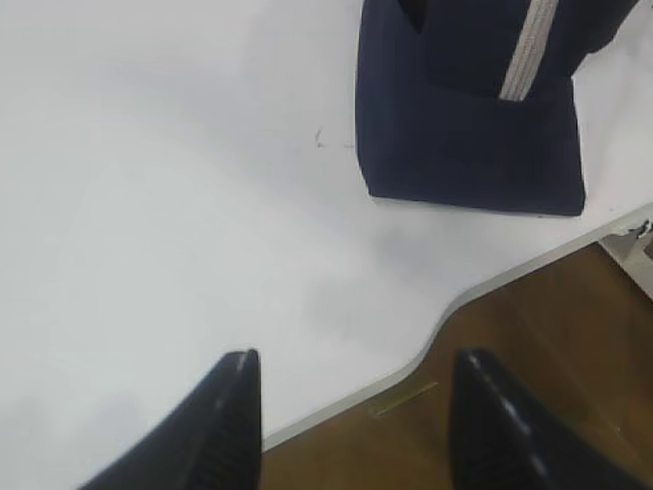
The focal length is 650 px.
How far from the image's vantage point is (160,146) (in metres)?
0.460

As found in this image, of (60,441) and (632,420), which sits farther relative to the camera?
(632,420)

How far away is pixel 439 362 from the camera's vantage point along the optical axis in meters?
1.143

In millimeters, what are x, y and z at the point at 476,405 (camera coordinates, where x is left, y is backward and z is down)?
(-23, -99, 24)

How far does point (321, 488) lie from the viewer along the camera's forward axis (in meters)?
1.033

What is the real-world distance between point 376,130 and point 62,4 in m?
0.333

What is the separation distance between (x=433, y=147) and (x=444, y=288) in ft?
0.272

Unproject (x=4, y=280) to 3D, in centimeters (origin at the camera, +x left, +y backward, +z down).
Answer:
(19.3, -40.1, 2.1)

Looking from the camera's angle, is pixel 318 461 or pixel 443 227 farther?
pixel 318 461

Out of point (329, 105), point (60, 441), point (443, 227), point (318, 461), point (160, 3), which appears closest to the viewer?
point (60, 441)

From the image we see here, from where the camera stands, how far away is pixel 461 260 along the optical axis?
0.393 meters

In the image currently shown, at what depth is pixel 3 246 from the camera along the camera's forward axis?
0.415m

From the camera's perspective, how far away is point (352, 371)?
1.171 ft

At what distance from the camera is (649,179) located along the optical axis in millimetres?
421

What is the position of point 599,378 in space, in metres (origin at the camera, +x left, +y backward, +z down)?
(-0.464, -1.110, 0.226)

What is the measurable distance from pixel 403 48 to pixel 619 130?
0.649 feet

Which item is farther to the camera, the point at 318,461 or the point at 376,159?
the point at 318,461

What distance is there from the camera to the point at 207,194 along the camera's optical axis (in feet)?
1.420

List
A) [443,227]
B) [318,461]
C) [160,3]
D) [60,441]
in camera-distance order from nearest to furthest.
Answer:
[60,441]
[443,227]
[160,3]
[318,461]

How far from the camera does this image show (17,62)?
1.688 feet

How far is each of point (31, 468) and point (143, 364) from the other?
7.1 centimetres

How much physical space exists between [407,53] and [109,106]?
250mm

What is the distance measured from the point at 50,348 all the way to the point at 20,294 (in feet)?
0.146
